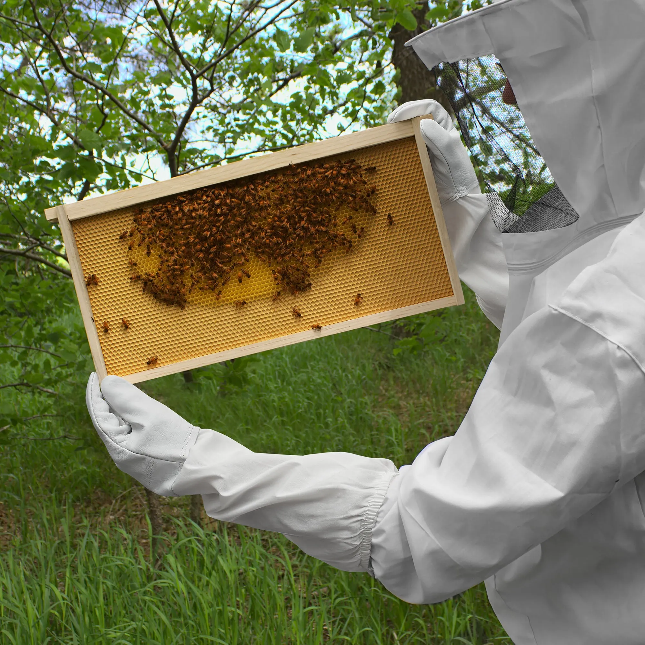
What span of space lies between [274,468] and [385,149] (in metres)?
1.15

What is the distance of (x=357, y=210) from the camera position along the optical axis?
6.45 ft

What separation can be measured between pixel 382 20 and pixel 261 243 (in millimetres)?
1863

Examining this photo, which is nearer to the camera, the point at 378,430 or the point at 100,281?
the point at 100,281

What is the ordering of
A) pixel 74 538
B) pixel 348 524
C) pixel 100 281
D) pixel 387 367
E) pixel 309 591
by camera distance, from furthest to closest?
pixel 387 367, pixel 74 538, pixel 309 591, pixel 100 281, pixel 348 524

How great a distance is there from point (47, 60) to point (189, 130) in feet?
4.23

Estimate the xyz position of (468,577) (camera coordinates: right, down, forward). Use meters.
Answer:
(0.30, 0.51, 1.14)

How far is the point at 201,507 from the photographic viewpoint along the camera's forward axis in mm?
4023

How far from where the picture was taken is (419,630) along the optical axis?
273 centimetres

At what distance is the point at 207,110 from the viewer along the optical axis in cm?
391

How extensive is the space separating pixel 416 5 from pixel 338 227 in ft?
6.23

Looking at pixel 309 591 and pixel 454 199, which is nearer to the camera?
pixel 454 199

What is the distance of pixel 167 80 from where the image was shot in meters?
3.03

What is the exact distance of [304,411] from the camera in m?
4.71

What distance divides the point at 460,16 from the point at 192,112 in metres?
2.28

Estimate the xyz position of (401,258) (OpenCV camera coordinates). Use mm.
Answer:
(272, -222, 1958)

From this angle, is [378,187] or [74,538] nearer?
[378,187]

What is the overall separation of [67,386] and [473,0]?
417 centimetres

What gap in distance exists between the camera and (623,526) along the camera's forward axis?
1.15m

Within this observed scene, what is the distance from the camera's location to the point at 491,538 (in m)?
1.08

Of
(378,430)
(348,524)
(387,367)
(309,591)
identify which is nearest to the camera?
(348,524)

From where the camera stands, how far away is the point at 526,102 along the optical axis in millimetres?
1154

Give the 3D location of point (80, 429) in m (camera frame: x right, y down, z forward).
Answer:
(-1.90, 0.84, 4.44)
